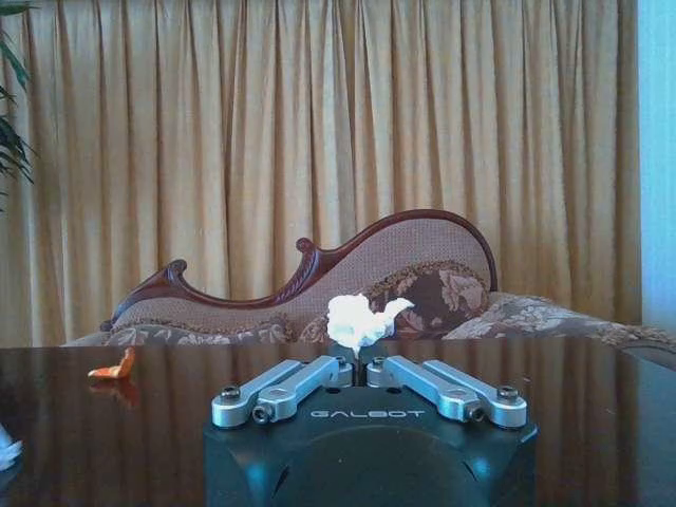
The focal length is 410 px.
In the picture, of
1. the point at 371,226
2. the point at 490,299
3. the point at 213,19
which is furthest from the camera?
the point at 213,19

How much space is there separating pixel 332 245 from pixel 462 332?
1.105m

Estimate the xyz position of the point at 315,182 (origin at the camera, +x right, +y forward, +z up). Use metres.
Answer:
(-0.100, 2.294, 0.410)

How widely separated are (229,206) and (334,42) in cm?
106.7

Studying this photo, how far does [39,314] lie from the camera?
2.299 meters

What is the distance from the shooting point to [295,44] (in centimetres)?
228.3

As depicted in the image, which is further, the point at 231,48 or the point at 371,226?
the point at 231,48

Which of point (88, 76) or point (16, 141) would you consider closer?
point (16, 141)

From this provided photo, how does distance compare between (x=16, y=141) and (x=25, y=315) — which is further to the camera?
(x=25, y=315)

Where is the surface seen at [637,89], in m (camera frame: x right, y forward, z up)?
(1.625, 2.191, 0.893)

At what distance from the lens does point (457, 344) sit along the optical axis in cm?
57.8

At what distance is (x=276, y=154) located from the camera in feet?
7.553

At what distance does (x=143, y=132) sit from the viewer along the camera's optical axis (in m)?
2.306

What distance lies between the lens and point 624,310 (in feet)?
7.544

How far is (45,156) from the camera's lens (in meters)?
2.311

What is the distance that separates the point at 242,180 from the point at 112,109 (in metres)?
0.827

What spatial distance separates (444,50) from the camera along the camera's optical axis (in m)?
2.288

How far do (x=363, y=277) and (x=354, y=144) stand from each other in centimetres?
94.0

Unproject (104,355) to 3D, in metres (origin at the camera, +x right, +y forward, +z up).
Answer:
(-0.306, 0.547, -0.133)

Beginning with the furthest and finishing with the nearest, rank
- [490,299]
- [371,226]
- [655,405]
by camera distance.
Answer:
[371,226], [490,299], [655,405]

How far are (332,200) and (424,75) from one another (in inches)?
34.25

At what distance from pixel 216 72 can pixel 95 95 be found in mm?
695

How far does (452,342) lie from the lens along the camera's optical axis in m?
0.585
